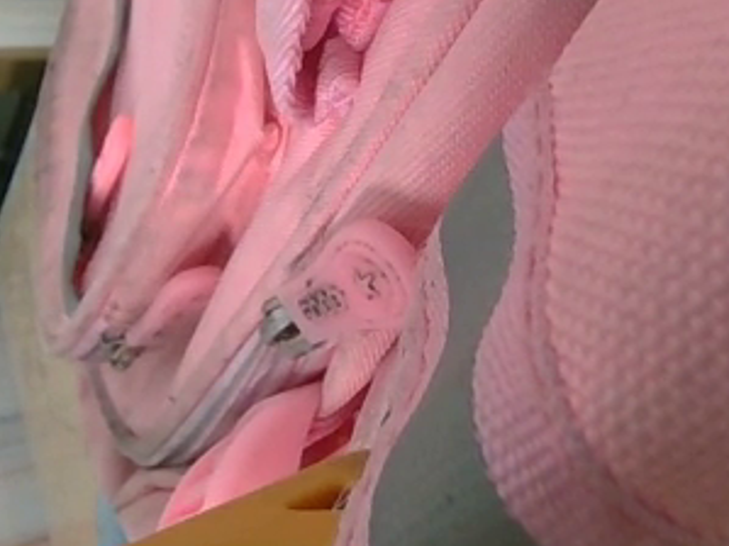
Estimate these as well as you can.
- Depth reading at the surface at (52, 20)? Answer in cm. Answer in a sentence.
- The distance from the camera to the surface at (52, 20) comes out to 70.4 centimetres.
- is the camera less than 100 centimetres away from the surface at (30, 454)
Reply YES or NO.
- YES.
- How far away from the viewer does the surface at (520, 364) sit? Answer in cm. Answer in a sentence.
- The scene depth at the surface at (520, 364) is 5.3 centimetres.
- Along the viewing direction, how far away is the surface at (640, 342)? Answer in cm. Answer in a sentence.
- From the lens, the surface at (640, 342) is about 4.9 centimetres away.
